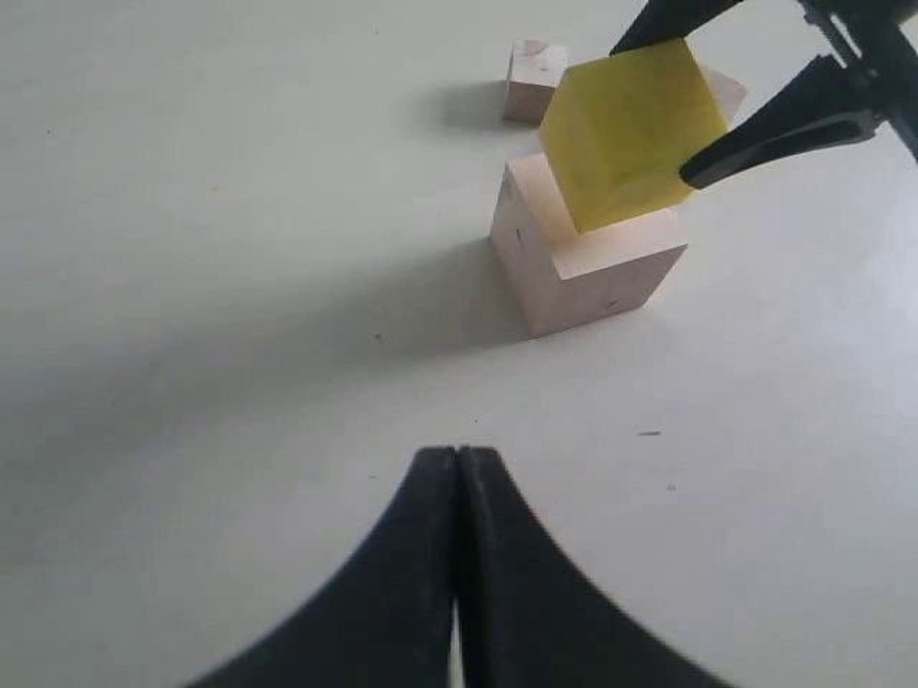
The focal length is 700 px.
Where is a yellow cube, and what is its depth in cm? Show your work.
Location: (633, 113)
Endpoints: (548, 159), (716, 106)
Size in pixels = sqrt((716 - 548)**2 + (159 - 106)**2) = 176 px
Physical size ~ 7.7 cm
Depth = focal length * physical size / size in pixels = 700 * 7.7 / 176 = 30.6 cm
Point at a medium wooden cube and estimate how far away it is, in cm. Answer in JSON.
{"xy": [537, 63], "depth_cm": 48.5}
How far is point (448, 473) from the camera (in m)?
0.103
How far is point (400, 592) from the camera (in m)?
0.074
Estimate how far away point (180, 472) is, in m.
0.384
